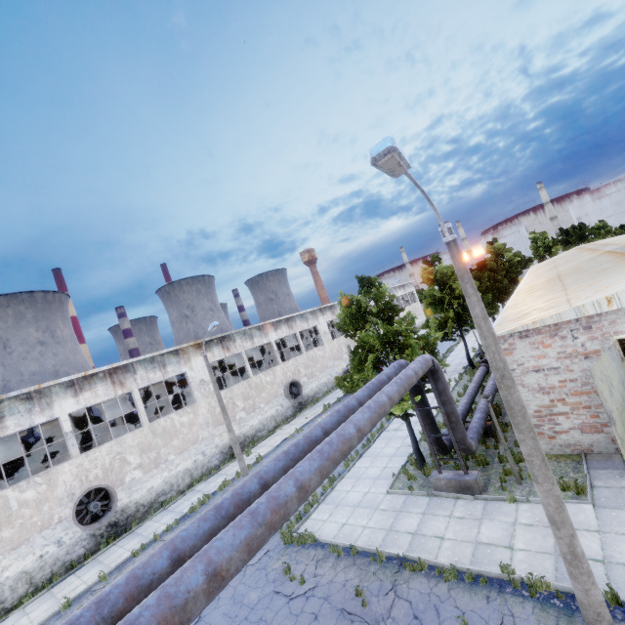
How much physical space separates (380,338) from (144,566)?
1094 cm

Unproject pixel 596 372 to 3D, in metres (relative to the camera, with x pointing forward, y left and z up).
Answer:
(9.18, -8.33, -1.76)

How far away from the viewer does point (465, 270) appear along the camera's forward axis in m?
6.77

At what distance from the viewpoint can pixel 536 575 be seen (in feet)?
25.1

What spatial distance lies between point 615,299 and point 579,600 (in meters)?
8.57

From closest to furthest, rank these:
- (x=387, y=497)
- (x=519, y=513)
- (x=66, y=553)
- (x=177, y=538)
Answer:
(x=177, y=538), (x=519, y=513), (x=387, y=497), (x=66, y=553)

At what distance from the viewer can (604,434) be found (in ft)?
36.6

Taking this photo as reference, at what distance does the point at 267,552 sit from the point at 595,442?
1306 cm

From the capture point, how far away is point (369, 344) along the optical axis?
1394 centimetres

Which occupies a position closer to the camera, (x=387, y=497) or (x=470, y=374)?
(x=387, y=497)

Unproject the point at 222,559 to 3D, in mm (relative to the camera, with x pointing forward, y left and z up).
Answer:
(4297, 1242, -3391)

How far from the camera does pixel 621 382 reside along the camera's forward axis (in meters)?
9.91

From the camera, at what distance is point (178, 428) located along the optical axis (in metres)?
23.1

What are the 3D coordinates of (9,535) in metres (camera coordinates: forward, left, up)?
(15.62, 15.15, -11.15)

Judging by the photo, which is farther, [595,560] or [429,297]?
[429,297]

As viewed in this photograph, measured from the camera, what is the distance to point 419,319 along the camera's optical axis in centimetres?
6481

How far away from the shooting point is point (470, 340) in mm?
37375

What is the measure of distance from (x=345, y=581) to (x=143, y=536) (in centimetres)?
1389

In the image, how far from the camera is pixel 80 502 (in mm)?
27359

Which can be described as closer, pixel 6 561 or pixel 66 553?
pixel 6 561

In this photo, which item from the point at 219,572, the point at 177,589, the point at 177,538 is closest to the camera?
the point at 177,589

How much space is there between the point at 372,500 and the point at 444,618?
5.81 metres

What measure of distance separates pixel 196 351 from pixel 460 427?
68.1 ft
